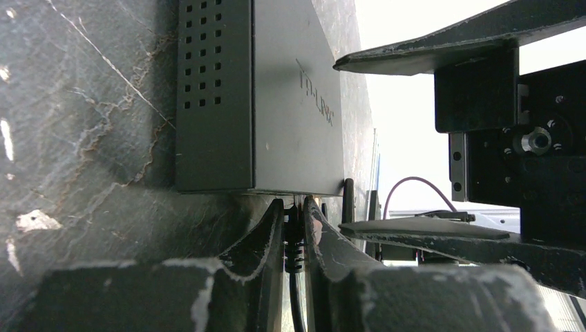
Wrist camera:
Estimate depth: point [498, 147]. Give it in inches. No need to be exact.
~7 in.
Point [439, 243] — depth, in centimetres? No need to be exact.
~15 cm.
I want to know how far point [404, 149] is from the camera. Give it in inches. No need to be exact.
~29 in.
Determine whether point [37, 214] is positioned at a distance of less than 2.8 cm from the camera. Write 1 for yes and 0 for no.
0
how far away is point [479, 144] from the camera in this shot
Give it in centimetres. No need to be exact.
~19 cm.
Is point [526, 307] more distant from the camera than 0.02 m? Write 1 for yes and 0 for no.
1
